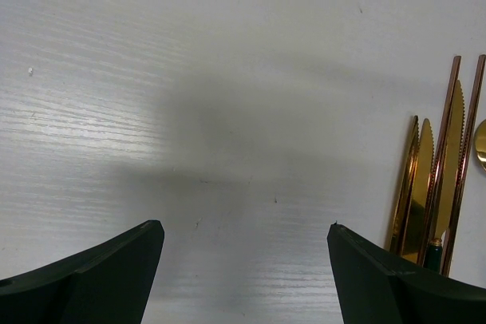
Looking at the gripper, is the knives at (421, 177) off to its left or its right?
The answer is right.
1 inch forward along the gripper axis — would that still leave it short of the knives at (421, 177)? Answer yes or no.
yes
